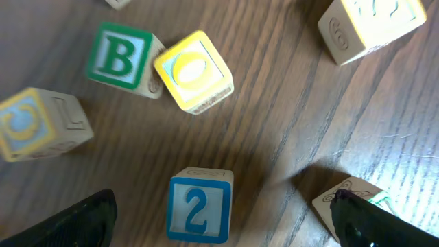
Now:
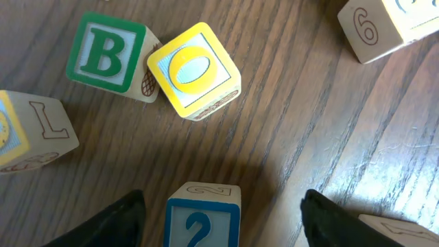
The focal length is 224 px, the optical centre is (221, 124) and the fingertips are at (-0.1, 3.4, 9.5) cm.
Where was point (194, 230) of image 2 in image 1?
[193, 204]
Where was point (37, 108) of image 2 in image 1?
[59, 103]
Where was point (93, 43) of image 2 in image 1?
[108, 48]
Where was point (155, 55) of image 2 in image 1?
[160, 58]
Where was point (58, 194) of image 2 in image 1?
[75, 178]
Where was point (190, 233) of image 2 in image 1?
[189, 206]
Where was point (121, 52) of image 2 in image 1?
[131, 55]
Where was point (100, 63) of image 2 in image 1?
[114, 65]
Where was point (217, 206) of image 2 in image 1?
[212, 184]
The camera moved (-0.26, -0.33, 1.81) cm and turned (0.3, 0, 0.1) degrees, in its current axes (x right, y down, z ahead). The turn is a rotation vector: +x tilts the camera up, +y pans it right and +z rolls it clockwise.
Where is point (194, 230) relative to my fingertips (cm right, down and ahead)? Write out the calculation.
Match in image 1: (193, 204)
Lens distortion: small
Corrected for the turn = (193, 204) rotated by (-0.3, 0, -0.1) degrees = (193, 205)
Disparity in y = 205 - 230 = -25 px
Pixels from centre = 205 - 124 = 81 px
Depth = (focal length * move down - pixels from centre * move ahead) / disparity = (224 * (-0.33) - 81 * 1.81) / (-25) = (-73.92 - 146.61) / (-25) = -220.53 / (-25) = 8.8 cm
Right of the camera = (x - centre x) * depth / focal length = (194 - 221) * 8.8 / 224 = -1.1 cm
Down from the camera = (y - centre y) * depth / focal length = (230 - 124) * 8.8 / 224 = 4.2 cm
From the fingertips = (right, down, depth) - fingertips = (-1.1, 4.2, 8.8) - (-0.1, 3.4, 9.5) = (-1.0, 0.8, -0.7) cm
Between the fingers? yes
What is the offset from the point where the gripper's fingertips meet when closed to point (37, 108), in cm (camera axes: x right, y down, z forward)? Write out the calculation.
Match in image 1: (59, 103)
Lens distortion: small
Corrected for the turn = (59, 103) rotated by (-0.3, 0, -0.1) degrees = (59, 104)
Disparity in x = 59 - 37 = 22 px
Pixels from centre = 59 - 221 = -162 px
Depth = (focal length * move right - pixels from centre * move ahead) / disparity = (224 * (-0.26) - (-162) * 1.81) / 22 = (-58.24 - (-293.22)) / 22 = 234.98 / 22 = 10.7 cm
Right of the camera = (x - centre x) * depth / focal length = (37 - 221) * 10.7 / 224 = -8.8 cm
Down from the camera = (y - centre y) * depth / focal length = (108 - 124) * 10.7 / 224 = -0.8 cm
From the fingertips = (right, down, depth) - fingertips = (-8.8, -0.8, 10.7) - (-0.1, 3.4, 9.5) = (-8.7, -4.2, 1.2) cm
Between the fingers? no
